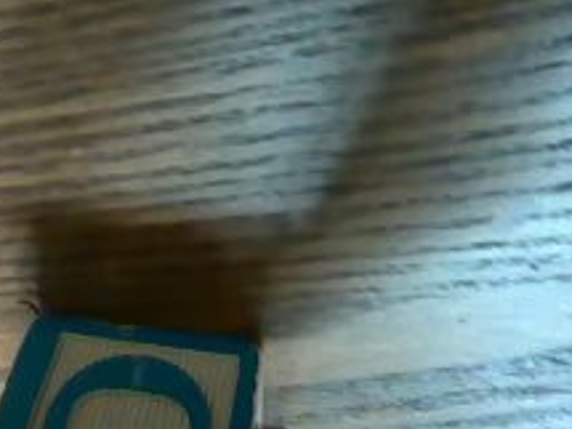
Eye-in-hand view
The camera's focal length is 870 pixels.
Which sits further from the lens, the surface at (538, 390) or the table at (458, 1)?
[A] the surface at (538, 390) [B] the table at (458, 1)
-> [A]
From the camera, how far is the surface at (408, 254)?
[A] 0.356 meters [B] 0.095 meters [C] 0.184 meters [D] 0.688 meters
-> [B]
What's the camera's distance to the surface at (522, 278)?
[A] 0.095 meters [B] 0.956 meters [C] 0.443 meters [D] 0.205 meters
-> [A]
